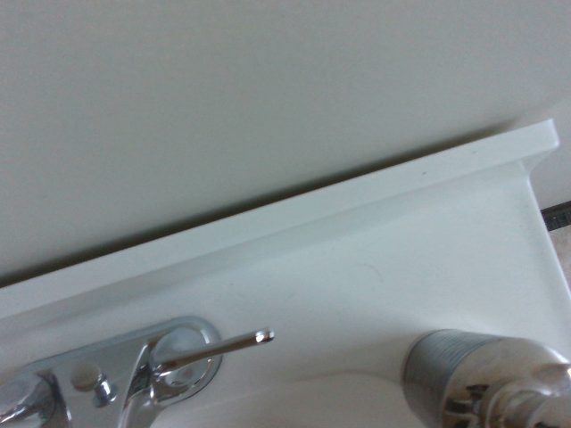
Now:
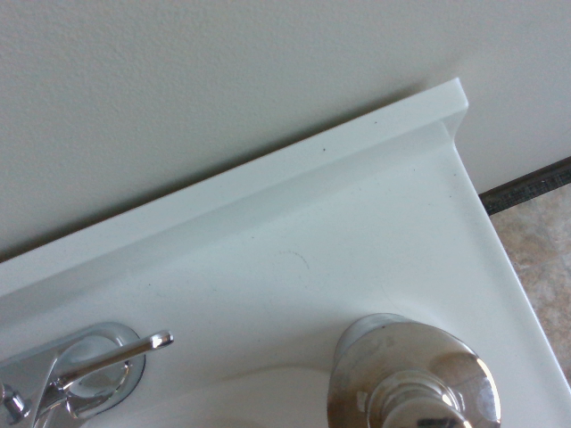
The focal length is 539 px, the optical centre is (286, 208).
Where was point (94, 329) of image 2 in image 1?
[177, 322]
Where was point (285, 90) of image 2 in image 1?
[411, 117]
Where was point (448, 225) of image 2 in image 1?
[516, 252]
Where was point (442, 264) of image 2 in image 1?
[509, 289]
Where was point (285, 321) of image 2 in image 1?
[357, 330]
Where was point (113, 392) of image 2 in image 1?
[191, 385]
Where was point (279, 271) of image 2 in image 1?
[355, 282]
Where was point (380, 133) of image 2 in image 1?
[476, 162]
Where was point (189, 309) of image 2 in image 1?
[267, 311]
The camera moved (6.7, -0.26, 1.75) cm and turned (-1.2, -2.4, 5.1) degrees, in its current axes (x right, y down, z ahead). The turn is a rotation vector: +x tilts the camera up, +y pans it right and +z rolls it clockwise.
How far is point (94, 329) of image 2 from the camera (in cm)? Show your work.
Same point in image 1: (177, 322)
Lens distortion: small
Without the rotation = (177, 322) rotated by (1.2, 2.4, -5.1) degrees = (211, 318)
Shift in x = 211 − 94 = 117 px
Pixels from centre = 211 − 286 = -75 px
Depth = (focal length × move right − pixels from centre × move ahead) / shift = (539 × 6.7 − (-75) × 1.75) / 117 = (3611.3 − (-131.25)) / 117 = 3742.55 / 117 = 32.0 cm
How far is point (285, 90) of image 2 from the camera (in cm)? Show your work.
Same point in image 1: (411, 117)
Lens distortion: small
Without the rotation = (411, 117) rotated by (1.2, 2.4, -5.1) degrees = (426, 92)
Shift in x = 426 − 285 = 141 px
Pixels from centre = 426 − 286 = 140 px
Depth = (focal length × move right − pixels from centre × move ahead) / shift = (539 × 6.7 − 140 × 1.75) / 141 = (3611.3 − 245) / 141 = 3366.3 / 141 = 23.9 cm
